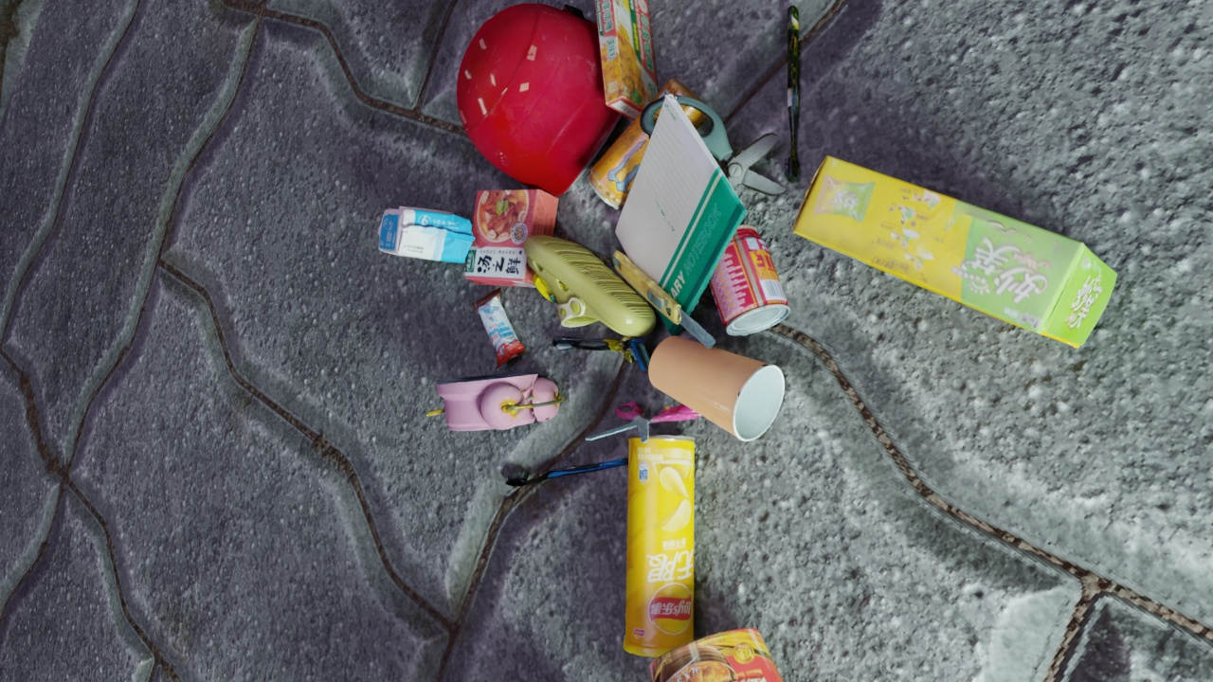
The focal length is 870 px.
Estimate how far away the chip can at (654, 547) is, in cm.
87.5
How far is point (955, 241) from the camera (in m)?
0.663
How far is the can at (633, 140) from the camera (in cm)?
95.4
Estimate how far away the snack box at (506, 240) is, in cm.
107.4
